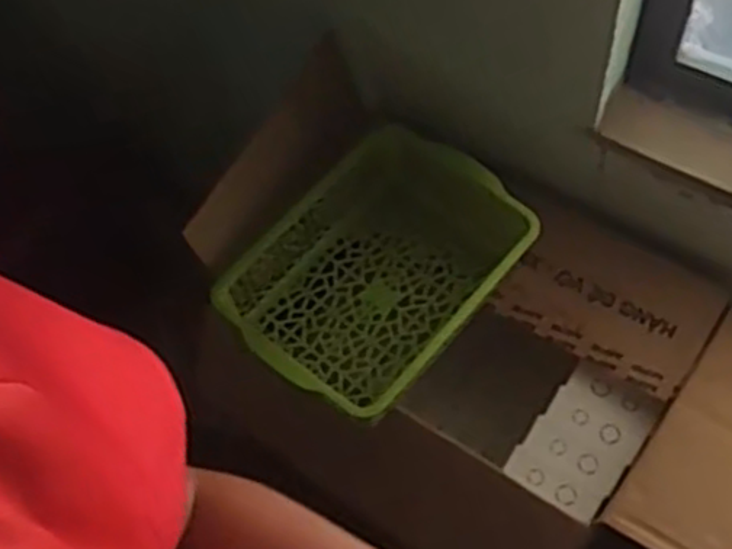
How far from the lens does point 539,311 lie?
1.091 metres

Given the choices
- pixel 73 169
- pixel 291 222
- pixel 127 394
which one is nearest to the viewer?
pixel 127 394

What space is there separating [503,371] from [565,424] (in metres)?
0.087

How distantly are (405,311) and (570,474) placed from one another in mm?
243

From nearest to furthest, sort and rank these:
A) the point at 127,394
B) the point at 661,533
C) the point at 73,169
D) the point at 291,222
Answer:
the point at 127,394, the point at 661,533, the point at 291,222, the point at 73,169

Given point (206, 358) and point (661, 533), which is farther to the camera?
point (206, 358)

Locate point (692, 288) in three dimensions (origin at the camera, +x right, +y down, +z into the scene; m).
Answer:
(0.353, 0.015, 1.077)

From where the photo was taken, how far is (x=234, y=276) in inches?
40.49

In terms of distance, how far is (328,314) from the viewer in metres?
1.097

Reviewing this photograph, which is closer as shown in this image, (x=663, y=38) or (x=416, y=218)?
(x=663, y=38)

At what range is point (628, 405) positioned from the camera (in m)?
1.052

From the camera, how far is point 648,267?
1098mm

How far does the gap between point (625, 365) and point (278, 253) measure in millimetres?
388

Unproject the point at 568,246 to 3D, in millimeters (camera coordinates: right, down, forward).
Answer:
(225, -32, 1114)

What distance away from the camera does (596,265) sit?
110.2 centimetres

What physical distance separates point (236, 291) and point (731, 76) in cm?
55.2

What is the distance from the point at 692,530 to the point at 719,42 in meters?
0.479

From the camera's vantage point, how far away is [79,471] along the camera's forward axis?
332mm

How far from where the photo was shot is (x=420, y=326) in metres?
1.083

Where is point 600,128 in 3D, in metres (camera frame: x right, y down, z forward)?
(0.240, -0.149, 1.023)

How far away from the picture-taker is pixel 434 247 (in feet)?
3.743

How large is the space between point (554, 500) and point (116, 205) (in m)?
0.782
